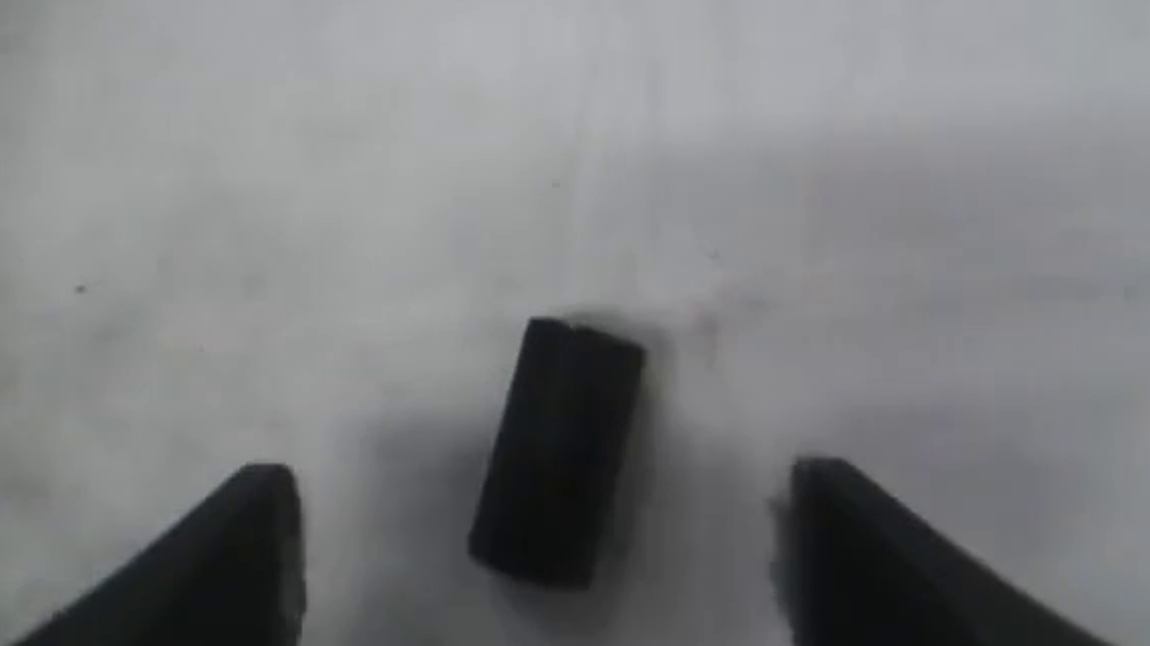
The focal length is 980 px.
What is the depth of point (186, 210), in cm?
15.6
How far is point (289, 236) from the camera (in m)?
0.155
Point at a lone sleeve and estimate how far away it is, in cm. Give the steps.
Pixel: (556, 445)
Endpoints: (524, 583), (594, 329)
Size in the image = sqrt((594 - 524)^2 + (583 - 329)^2) = 263 px
Real size: about 3.5 cm
Depth = focal length * real size / size in the image = 980 * 3.5 / 263 = 13.0 cm
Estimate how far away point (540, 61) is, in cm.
16.0
